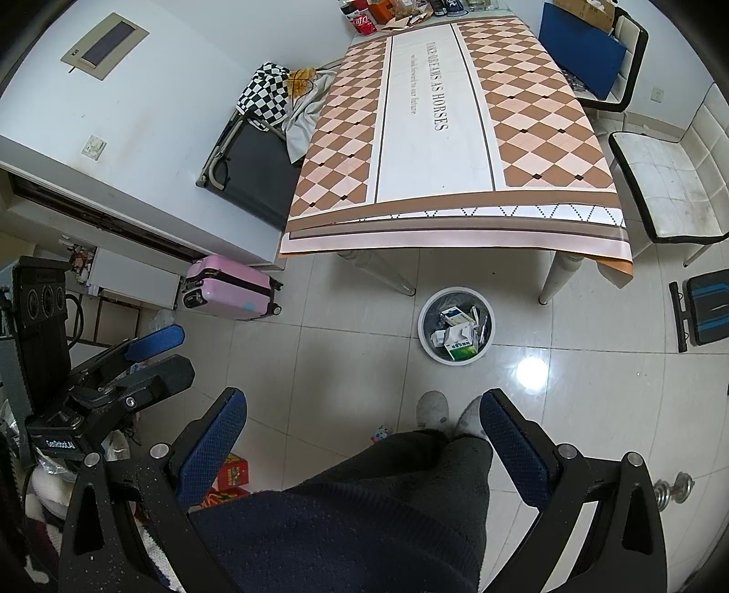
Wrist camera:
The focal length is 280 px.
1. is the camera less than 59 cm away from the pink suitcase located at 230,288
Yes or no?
No.
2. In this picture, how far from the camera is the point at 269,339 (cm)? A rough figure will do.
146 cm.
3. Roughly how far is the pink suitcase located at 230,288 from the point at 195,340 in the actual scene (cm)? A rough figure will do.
84 cm.
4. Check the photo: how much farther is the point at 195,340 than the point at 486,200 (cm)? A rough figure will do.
135 cm.
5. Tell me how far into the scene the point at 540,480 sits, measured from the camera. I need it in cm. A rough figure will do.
7 cm.
